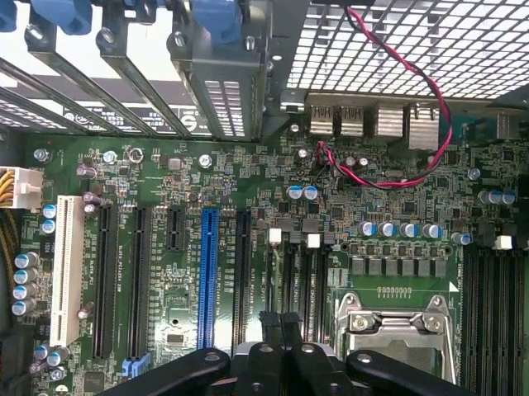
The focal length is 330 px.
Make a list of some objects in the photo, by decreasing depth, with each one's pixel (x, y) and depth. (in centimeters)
1. silver cylindrical capacitor: [486, 197], 20.2 cm
2. silver cylindrical capacitor: [430, 231], 19.7 cm
3. silver cylindrical capacitor: [407, 229], 19.7 cm
4. black memory slot: [243, 230], 19.7 cm
5. silver cylindrical capacitor: [366, 228], 19.6 cm
6. black memory slot: [140, 252], 19.6 cm
7. silver cylindrical capacitor: [388, 229], 19.6 cm
8. black memory slot: [105, 267], 19.4 cm
9. black expansion slot: [175, 216], 19.3 cm
10. blue expansion slot: [208, 258], 19.2 cm
11. silver cylindrical capacitor: [30, 259], 19.0 cm
12. silver cylindrical capacitor: [59, 355], 18.8 cm
13. silver cylindrical capacitor: [83, 172], 18.7 cm
14. silver cylindrical capacitor: [22, 276], 18.7 cm
15. silver cylindrical capacitor: [21, 292], 18.7 cm
16. silver cylindrical capacitor: [20, 308], 18.7 cm
17. white expansion slot: [69, 248], 18.5 cm
18. blue plastic latch: [221, 18], 8.3 cm

